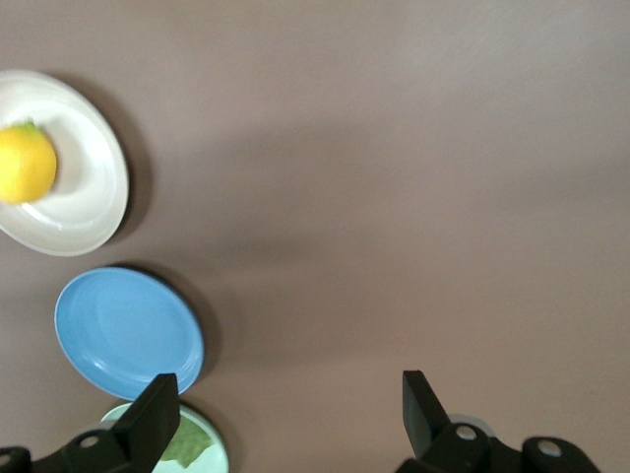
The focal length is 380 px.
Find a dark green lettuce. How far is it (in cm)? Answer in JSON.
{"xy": [186, 441], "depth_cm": 54.2}
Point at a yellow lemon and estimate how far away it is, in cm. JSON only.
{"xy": [25, 163], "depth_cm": 38.7}
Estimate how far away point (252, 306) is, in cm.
47.3
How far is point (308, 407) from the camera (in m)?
0.515
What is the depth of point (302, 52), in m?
0.368
